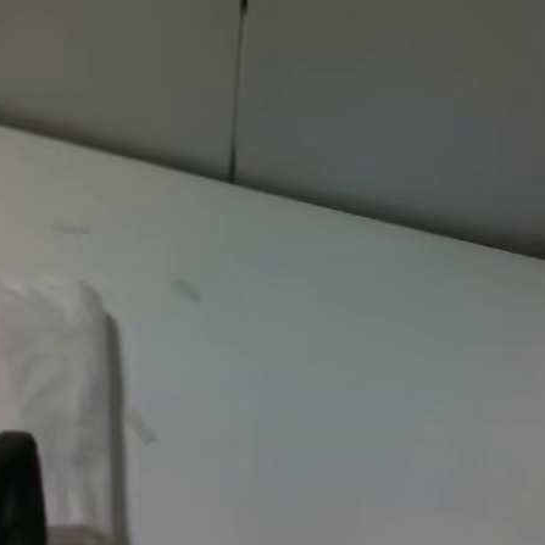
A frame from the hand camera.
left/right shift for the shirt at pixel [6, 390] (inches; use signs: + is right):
-7.6
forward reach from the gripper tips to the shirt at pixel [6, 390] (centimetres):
35.4
